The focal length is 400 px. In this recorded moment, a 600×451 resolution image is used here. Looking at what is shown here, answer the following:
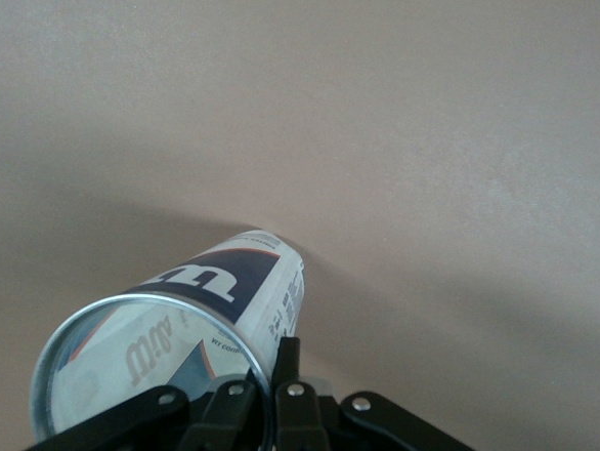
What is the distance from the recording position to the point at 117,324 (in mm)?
166

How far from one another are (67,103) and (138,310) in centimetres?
20.6

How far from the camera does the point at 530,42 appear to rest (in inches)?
11.74

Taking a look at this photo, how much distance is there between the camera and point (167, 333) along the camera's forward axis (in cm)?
19.0

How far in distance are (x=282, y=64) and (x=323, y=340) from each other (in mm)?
224

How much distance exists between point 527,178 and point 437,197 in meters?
0.07

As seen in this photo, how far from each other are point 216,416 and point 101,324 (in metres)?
0.08

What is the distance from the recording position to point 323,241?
1.051ft

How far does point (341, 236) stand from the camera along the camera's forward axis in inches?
12.59

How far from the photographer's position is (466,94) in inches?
11.96

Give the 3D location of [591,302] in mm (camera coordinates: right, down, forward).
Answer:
(248, 66, 333)

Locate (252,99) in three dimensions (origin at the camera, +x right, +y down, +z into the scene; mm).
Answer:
(-36, -95, 302)

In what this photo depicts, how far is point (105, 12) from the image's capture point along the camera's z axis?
0.951ft

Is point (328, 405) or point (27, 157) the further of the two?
point (27, 157)

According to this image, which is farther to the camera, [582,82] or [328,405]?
[582,82]

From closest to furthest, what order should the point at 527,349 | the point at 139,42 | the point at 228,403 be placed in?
1. the point at 228,403
2. the point at 139,42
3. the point at 527,349

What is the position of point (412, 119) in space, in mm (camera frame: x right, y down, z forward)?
(87, -82, 306)

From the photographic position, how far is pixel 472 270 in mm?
326

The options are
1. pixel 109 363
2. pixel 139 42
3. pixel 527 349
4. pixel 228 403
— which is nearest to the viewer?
pixel 228 403

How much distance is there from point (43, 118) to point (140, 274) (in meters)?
0.14

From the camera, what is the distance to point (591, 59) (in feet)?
0.99

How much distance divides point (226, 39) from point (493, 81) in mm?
205
